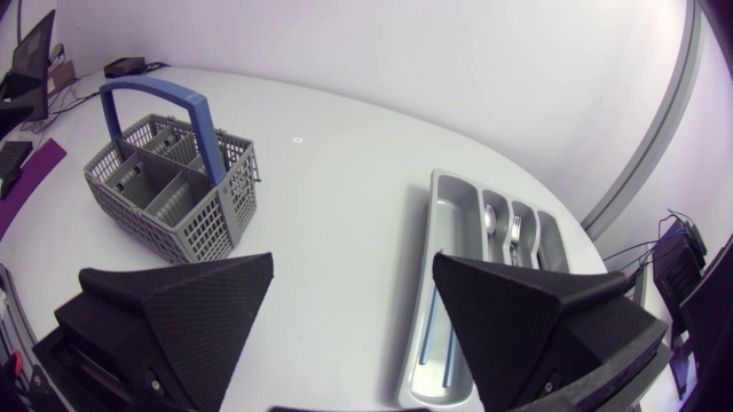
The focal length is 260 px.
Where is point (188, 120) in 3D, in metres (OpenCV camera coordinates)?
(-0.393, -0.170, 0.504)

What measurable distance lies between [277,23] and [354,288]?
71.0cm

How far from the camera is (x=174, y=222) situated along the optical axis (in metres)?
0.253

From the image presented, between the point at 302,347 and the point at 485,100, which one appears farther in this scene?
the point at 485,100

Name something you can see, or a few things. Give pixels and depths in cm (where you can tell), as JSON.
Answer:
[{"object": "basket", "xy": [172, 183], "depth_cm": 24.1}, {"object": "organizer", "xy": [440, 183], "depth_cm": 42.9}, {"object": "fork", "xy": [515, 235], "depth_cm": 40.9}, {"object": "spoon", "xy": [490, 218]}]

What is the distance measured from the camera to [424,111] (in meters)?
0.690

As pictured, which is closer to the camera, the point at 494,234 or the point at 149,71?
the point at 494,234

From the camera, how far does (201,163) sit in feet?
0.924

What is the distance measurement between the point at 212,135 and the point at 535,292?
24.2 cm

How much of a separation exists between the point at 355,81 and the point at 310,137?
27.0 centimetres

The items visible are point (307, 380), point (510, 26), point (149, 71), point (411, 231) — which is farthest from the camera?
point (149, 71)

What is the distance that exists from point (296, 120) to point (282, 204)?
258mm

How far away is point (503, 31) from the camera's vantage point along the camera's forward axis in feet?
1.574

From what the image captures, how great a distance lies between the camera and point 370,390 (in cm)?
22.0

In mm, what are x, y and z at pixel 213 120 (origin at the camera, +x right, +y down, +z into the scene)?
(-327, -166, 519)

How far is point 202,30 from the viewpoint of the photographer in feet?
2.123

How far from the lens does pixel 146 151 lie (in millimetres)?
255

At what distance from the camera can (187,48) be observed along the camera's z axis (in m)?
0.702
